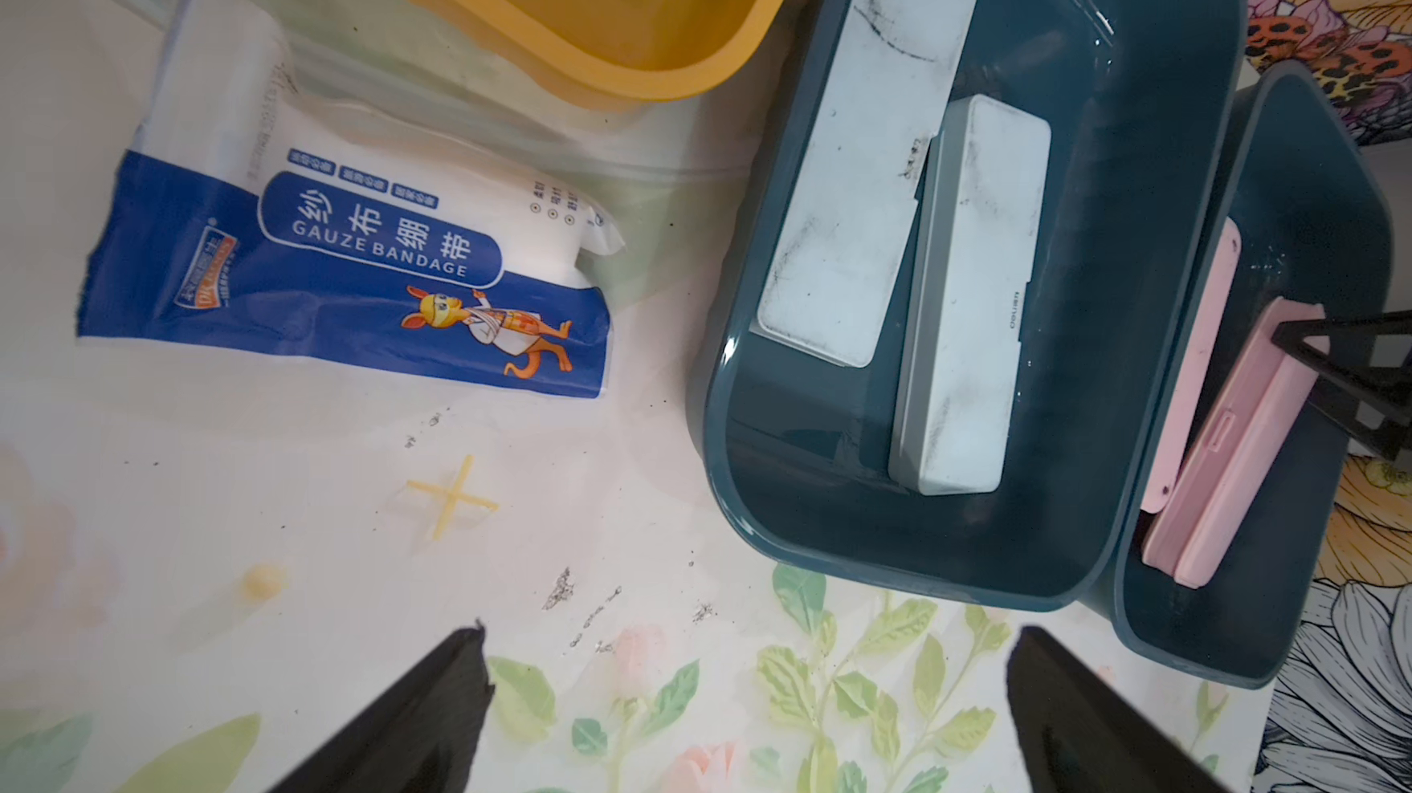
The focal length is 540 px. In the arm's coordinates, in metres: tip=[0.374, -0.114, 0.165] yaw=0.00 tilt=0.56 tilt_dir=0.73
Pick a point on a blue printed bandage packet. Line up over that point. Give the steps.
Blue printed bandage packet: at (313, 228)
Going straight down, the gripper lands at: (605, 446)
Error right in the picture ≈ -0.087 m
Error up in the picture ≈ 0.080 m
Picture right, in the arm's axes = (cos(yaw), sin(yaw)) = (cos(0.00), sin(0.00)) = (1.000, 0.000)
Picture up, in the arm's axes = (-sin(yaw), cos(yaw)) = (0.000, 1.000)
Move = error right × picture right + error up × picture up = -0.087 × (1.000, 0.000) + 0.080 × (0.000, 1.000) = (-0.087, 0.080) m
New position = tip + move = (0.374, -0.114) + (-0.087, 0.080) = (0.287, -0.034) m
Distance to move = √((-0.087)² + 0.080²) = 0.118 m
Lined up before the move (within 0.02 m)? 0.118 ≥ 0.02, so no
